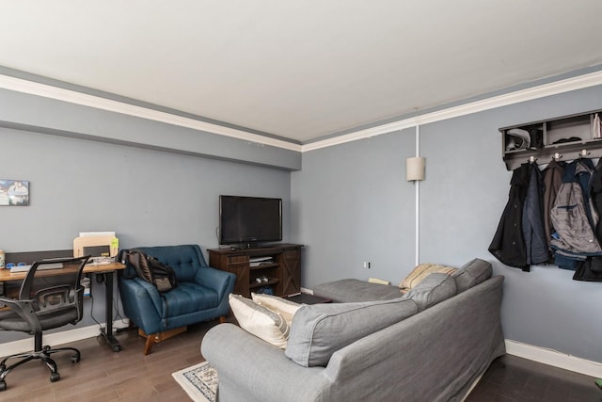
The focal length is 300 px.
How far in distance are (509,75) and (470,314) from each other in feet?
7.04

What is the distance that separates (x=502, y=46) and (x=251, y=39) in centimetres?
189

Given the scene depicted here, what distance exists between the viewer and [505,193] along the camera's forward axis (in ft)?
9.73

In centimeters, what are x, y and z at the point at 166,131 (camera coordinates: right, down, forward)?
(-158, -82, 358)

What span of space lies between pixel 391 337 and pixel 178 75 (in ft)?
8.87

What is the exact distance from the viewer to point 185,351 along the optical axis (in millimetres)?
2885

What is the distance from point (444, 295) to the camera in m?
1.95

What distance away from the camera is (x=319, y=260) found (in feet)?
15.6

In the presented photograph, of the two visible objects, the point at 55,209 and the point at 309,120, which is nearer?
the point at 55,209

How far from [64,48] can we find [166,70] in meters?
0.71

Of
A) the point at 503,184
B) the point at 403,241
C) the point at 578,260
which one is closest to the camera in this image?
the point at 578,260

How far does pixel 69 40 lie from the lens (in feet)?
7.27

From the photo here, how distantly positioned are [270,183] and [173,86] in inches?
91.2

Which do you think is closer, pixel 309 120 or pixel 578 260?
pixel 578 260

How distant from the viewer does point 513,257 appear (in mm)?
2764

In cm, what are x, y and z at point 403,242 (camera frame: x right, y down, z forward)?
(126, 50, 371)

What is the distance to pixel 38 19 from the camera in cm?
199

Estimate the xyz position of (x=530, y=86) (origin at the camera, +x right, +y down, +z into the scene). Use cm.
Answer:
(215, -107, 285)

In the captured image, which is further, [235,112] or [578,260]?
[235,112]

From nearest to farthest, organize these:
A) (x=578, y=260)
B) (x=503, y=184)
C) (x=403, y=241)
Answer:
(x=578, y=260) → (x=503, y=184) → (x=403, y=241)

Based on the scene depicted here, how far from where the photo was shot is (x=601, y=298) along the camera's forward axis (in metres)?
2.48

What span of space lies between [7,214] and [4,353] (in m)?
1.27

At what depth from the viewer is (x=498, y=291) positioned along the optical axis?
271cm
